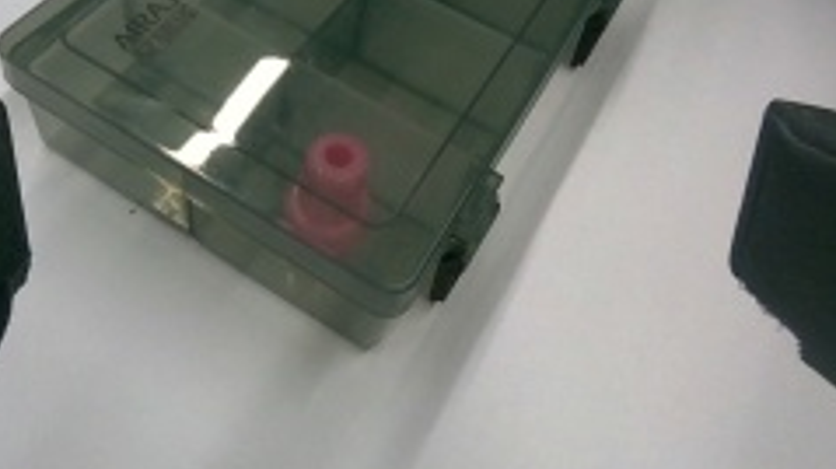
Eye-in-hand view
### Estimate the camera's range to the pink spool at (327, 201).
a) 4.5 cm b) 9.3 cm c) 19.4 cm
c

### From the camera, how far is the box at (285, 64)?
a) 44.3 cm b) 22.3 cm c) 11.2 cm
b

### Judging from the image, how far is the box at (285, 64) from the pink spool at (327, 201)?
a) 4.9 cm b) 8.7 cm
a

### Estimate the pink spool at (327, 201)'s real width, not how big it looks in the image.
1.9 cm

